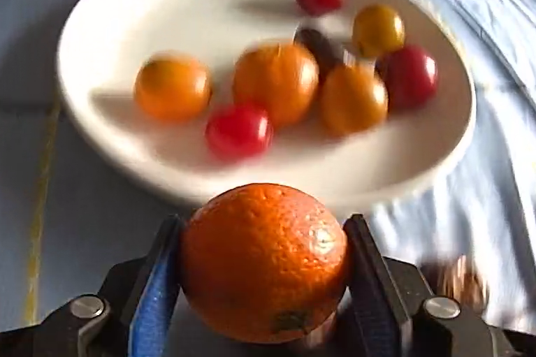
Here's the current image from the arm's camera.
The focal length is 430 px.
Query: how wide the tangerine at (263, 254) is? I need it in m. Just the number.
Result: 0.042
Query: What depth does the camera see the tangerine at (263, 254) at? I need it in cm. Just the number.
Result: 9.5
